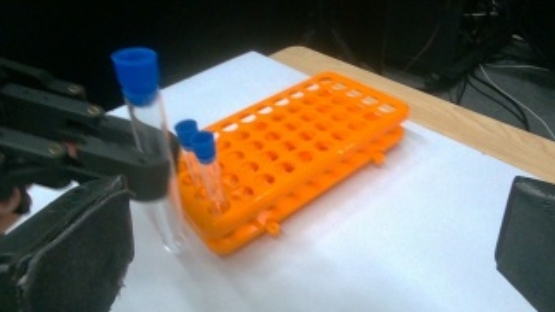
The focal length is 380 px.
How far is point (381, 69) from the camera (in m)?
1.583
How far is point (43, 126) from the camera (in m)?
0.183
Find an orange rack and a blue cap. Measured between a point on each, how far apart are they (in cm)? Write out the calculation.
Orange rack: at (297, 140), depth ~ 35.1 cm
Blue cap: at (135, 61), depth ~ 14.2 cm
Gap across the image ~ 7.5 cm
Depth gap = 35.1 - 14.2 = 20.9 cm
Straight-line distance = sqrt(gap across the image**2 + depth gap**2) = sqrt(7.5**2 + 20.9**2) = 22.2 cm
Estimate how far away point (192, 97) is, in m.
0.531
